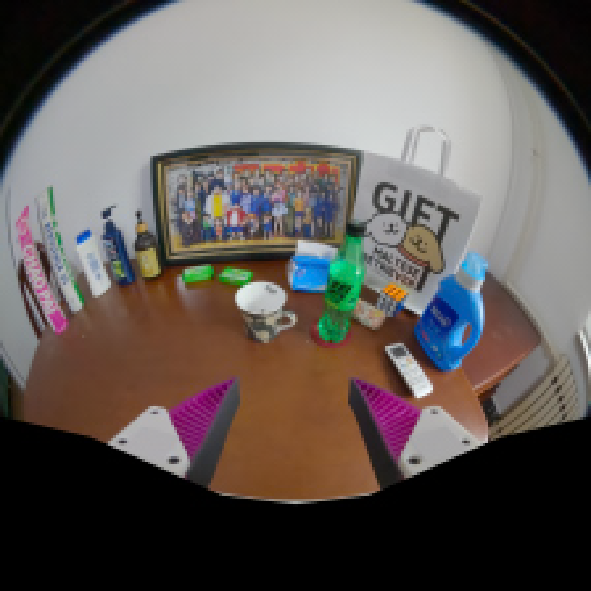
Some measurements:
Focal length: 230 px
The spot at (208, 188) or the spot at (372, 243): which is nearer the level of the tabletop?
It's the spot at (372, 243).

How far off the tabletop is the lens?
The camera is at 36.9 centimeters.

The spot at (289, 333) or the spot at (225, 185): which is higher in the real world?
It's the spot at (225, 185).

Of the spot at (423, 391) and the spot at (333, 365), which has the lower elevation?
It's the spot at (333, 365).

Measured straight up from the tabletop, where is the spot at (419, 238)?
Its height is 19.3 centimeters.

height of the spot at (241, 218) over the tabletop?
It's 13.3 centimeters up.

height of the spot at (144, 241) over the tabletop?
Its height is 12.8 centimeters.

